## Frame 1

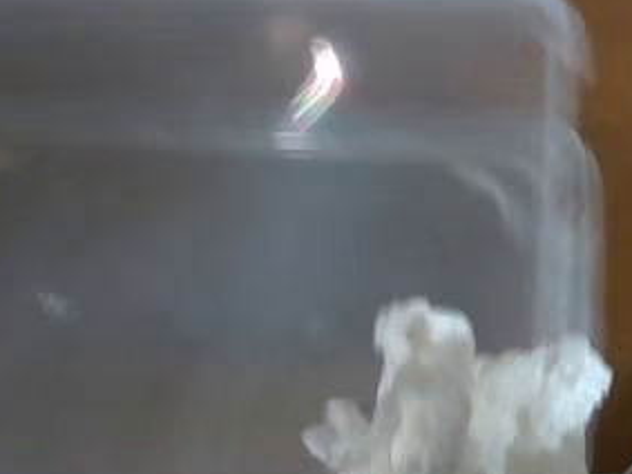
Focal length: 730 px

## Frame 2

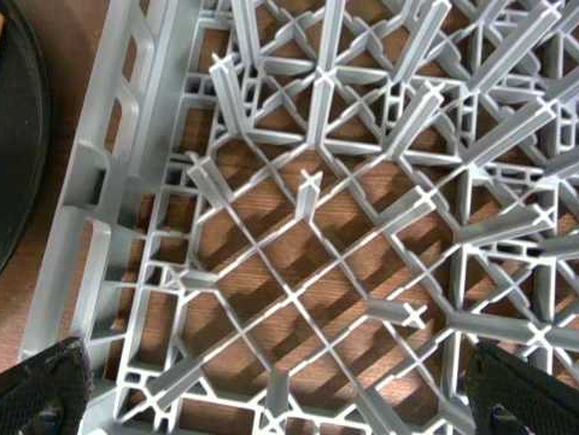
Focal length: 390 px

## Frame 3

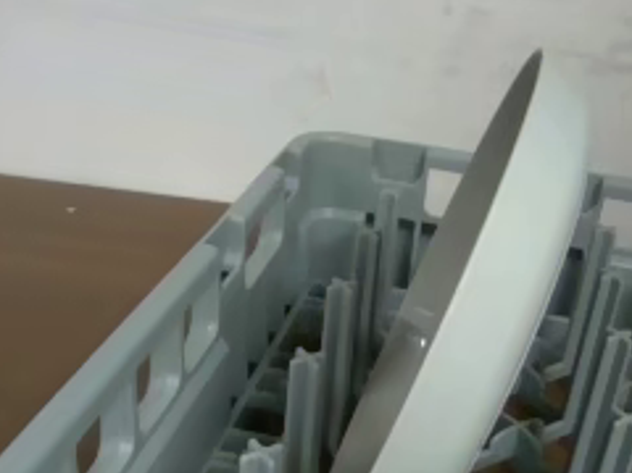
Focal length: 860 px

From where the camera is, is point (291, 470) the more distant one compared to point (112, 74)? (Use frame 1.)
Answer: no
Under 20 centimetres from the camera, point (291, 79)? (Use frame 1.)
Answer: no
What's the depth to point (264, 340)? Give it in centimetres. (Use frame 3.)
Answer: approx. 42.5 centimetres
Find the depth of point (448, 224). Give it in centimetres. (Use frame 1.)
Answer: approx. 30.7 centimetres
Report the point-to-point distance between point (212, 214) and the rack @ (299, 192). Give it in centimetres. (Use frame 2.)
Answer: approx. 9.8 centimetres
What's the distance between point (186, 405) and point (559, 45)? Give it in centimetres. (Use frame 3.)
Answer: approx. 38.3 centimetres
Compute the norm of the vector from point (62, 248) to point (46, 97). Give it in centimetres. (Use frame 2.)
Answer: approx. 16.7 centimetres
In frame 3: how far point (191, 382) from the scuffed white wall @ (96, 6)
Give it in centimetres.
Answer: approx. 36.7 centimetres
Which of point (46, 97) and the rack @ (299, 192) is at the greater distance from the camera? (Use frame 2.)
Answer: point (46, 97)
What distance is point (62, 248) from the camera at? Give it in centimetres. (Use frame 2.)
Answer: approx. 17.1 centimetres
